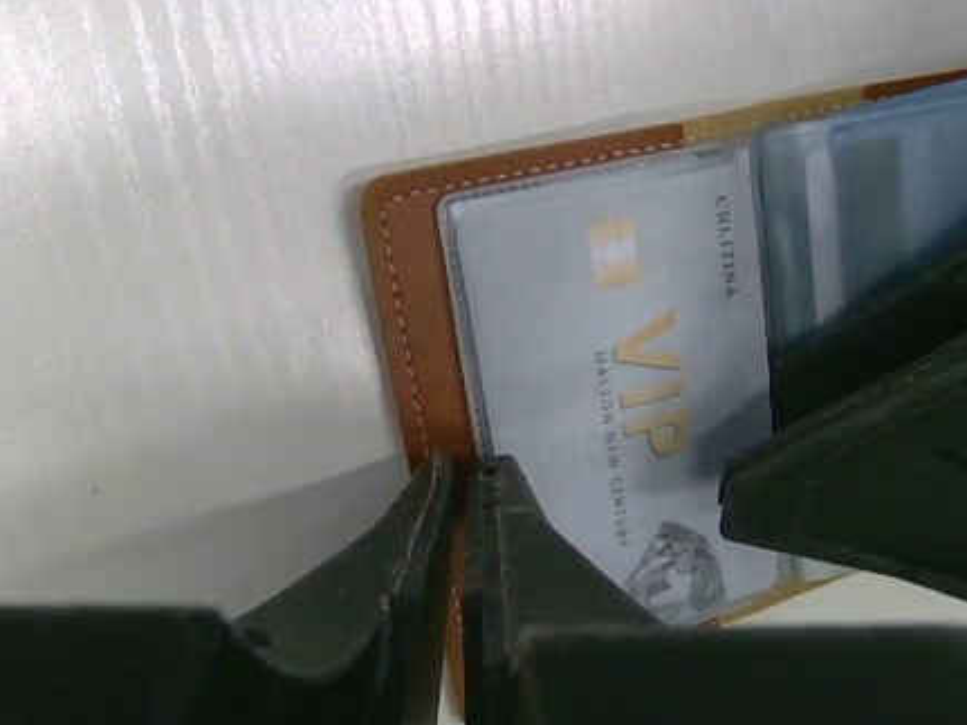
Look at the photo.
what's the forward distance to the brown leather wallet at pixel 398,203 from the fingertips along the approach axis
[A] 3 centimeters [B] 6 centimeters [C] 11 centimeters
=> A
Estimate the left/right move needed to align the gripper with the brown leather wallet at pixel 398,203. Give it in centimetres.
=> 1 centimeter left
aligned with the pale blue credit card at pixel 606,297 within 1.9 centimeters?
[A] Yes [B] No
=> B
